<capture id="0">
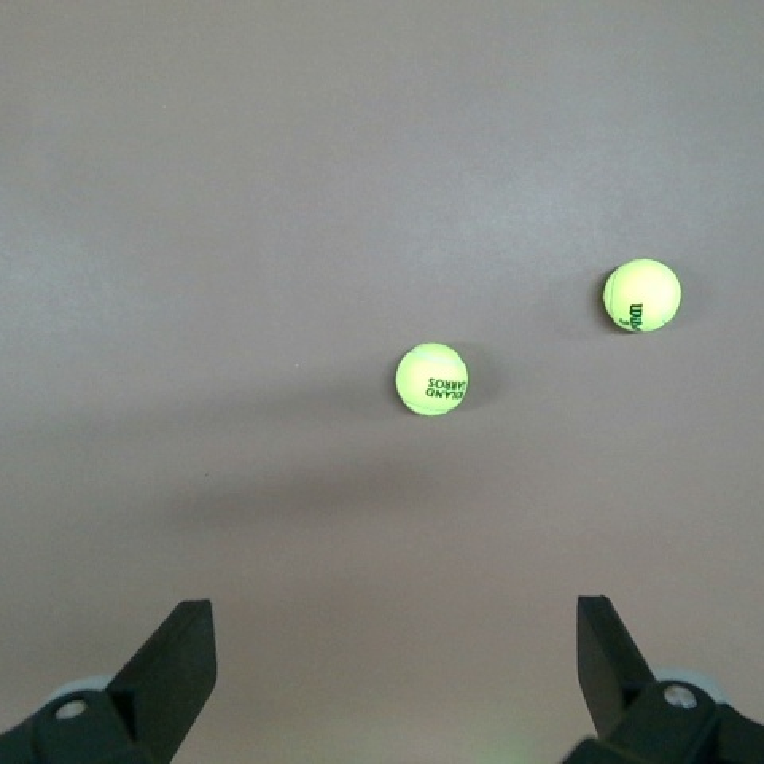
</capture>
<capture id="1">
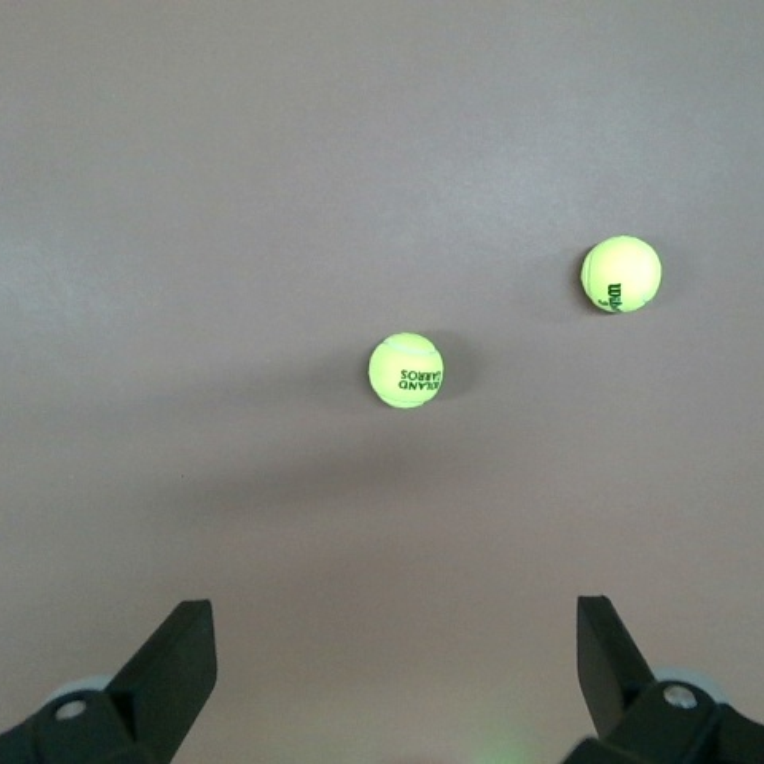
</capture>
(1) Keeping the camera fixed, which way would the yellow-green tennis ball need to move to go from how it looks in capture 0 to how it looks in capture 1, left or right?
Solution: Right.
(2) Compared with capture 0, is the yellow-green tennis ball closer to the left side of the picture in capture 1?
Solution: No.
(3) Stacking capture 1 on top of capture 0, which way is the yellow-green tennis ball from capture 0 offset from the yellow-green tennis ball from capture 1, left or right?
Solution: Left.
